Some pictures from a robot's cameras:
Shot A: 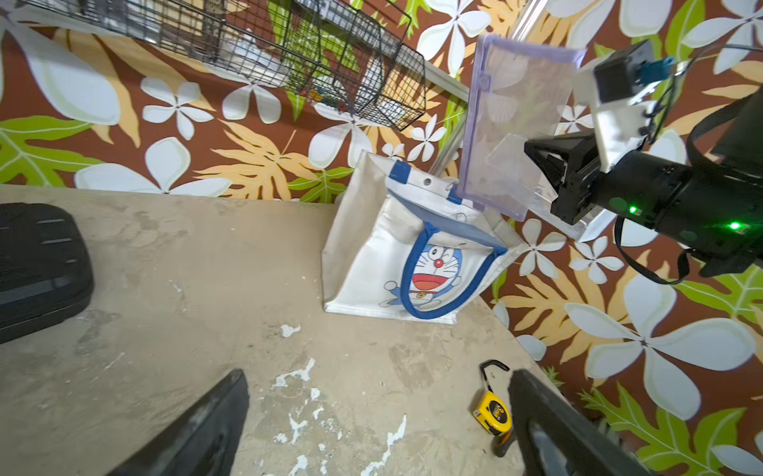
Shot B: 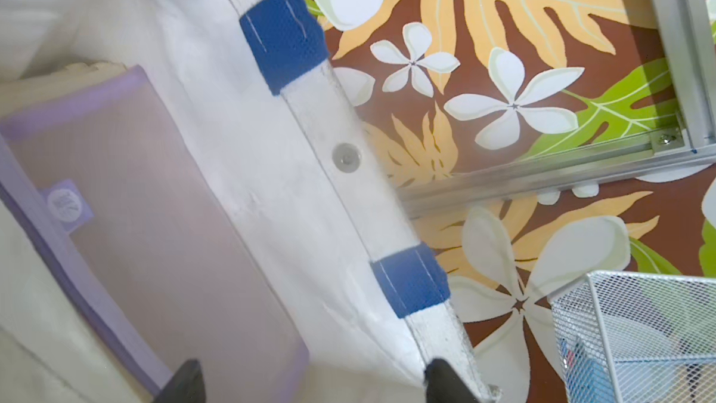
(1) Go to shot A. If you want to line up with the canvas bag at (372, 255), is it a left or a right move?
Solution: left
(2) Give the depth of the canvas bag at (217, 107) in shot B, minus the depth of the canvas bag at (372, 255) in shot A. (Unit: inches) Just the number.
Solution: -7.9
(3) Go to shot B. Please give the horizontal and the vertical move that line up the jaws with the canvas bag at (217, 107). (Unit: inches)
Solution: 2.2 to the left, 0.3 up
